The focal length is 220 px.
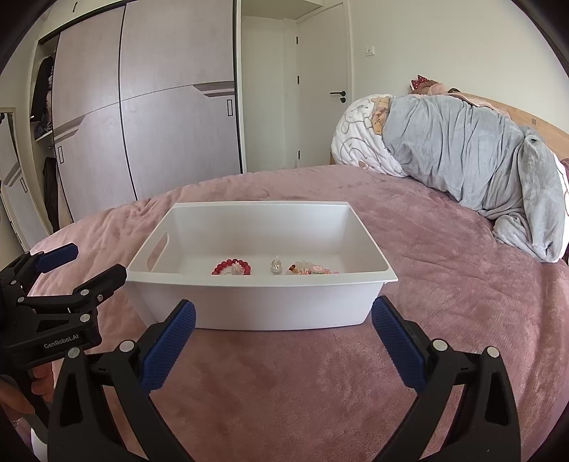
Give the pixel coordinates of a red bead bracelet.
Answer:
[232, 263]

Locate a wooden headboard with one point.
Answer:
[533,123]

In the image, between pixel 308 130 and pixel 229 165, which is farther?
pixel 308 130

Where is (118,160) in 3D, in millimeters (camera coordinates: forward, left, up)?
(1220, 1241, 569)

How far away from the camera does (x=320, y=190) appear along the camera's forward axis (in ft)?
2.04

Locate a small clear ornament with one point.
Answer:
(276,266)

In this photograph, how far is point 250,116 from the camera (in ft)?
6.88

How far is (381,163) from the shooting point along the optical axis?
80.0 cm

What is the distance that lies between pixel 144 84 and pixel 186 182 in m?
0.90

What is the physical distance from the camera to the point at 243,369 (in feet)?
0.65

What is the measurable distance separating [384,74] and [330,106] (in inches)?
28.00

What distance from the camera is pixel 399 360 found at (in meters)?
0.07

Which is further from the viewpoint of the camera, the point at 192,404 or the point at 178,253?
the point at 178,253

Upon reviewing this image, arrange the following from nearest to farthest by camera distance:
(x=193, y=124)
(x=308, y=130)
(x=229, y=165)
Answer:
(x=193, y=124) → (x=229, y=165) → (x=308, y=130)

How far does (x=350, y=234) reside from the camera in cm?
33.2

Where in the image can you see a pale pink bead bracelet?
(309, 268)

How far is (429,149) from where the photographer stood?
622 mm

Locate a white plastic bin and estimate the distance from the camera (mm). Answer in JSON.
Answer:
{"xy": [249, 306], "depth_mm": 214}

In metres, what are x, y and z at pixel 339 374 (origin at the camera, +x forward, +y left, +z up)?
(0.193, -0.058, -0.146)

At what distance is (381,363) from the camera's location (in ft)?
0.64

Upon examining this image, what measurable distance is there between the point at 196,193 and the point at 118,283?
446 millimetres

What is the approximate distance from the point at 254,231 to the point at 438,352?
320mm
